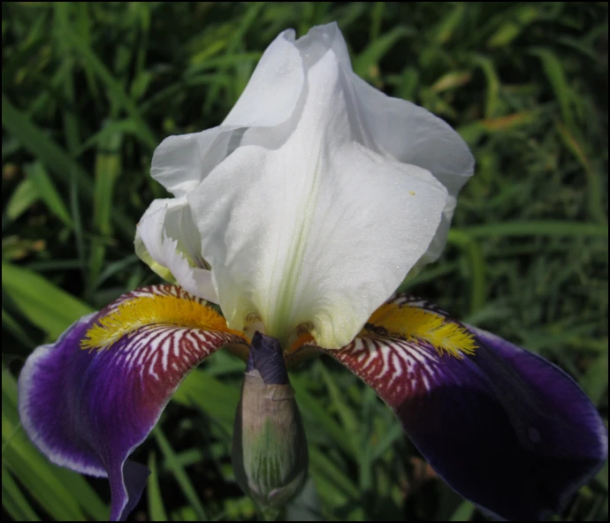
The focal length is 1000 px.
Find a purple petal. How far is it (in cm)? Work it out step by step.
Location: (486, 419)
Edge pixels: (354, 342), (590, 477)
Apparent size = √((590 - 354)² + (477 - 342)²) = 272 px
Physical size ≈ 6.1 cm
Depth = focal length · physical size / apparent size = 1000 · 6.1 / 272 = 22.4 cm
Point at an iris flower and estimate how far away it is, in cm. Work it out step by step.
Location: (307, 293)
Edge pixels: (139, 245), (594, 408)
Apparent size = √((594 - 139)² + (408 - 245)²) = 483 px
Physical size ≈ 10.8 cm
Depth = focal length · physical size / apparent size = 1000 · 10.8 / 483 = 22.4 cm
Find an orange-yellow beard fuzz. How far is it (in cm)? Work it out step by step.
Location: (153, 315)
Edge pixels: (87, 331), (218, 314)
Apparent size = √((218 - 87)² + (331 - 314)²) = 132 px
Physical size ≈ 3.1 cm
Depth = focal length · physical size / apparent size = 1000 · 3.1 / 132 = 23.5 cm
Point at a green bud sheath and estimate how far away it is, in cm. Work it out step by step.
Location: (268, 429)
Edge pixels: (261, 334), (273, 507)
Apparent size = √((273 - 261)² + (507 - 334)²) = 173 px
Physical size ≈ 3.9 cm
Depth = focal length · physical size / apparent size = 1000 · 3.9 / 173 = 22.5 cm
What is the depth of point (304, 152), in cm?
21.7
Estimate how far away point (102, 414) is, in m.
0.218
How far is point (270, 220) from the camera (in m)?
0.220
